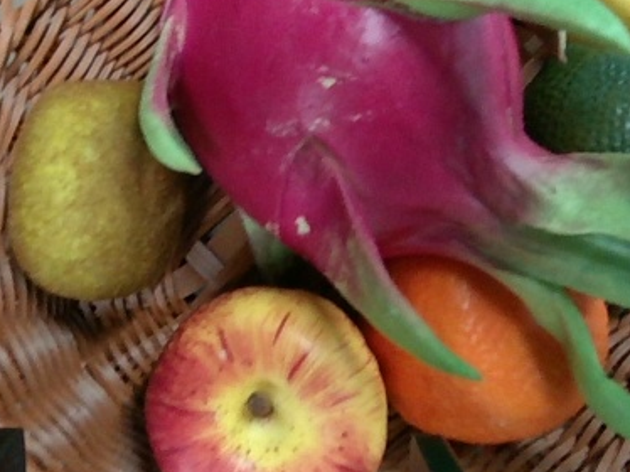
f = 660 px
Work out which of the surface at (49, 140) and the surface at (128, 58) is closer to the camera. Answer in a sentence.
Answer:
The nearer one is the surface at (49, 140).
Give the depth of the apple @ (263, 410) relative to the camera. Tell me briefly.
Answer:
Around 17.3cm.
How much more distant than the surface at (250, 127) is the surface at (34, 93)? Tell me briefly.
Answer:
by 3.6cm
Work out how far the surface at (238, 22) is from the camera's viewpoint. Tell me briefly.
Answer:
Close to 16.1cm.
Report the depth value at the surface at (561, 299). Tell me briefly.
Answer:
About 17.6cm.
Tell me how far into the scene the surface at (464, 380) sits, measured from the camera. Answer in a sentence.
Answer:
The surface at (464, 380) sits about 18.6cm away.
